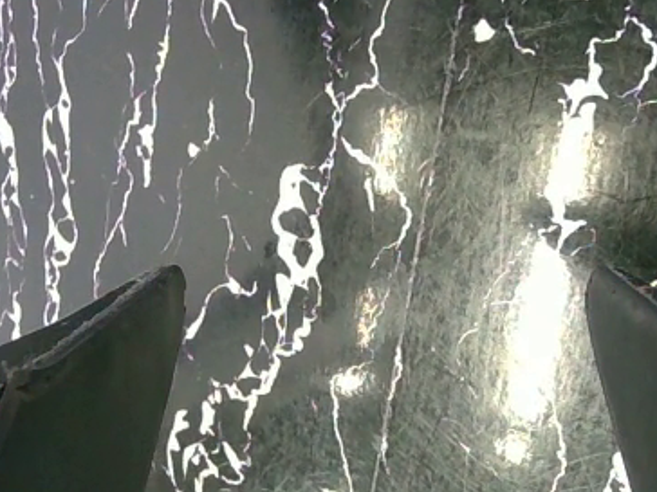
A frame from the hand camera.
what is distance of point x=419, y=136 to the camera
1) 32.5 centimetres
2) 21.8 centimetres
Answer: 2
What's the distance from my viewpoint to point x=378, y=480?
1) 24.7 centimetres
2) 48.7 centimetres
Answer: 1
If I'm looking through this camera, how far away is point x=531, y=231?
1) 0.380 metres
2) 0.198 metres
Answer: 2
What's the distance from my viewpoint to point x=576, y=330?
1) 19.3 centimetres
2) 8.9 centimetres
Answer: 1
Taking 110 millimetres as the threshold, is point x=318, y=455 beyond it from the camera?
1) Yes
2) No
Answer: 1
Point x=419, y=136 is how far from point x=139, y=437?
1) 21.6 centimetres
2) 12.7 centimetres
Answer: 2
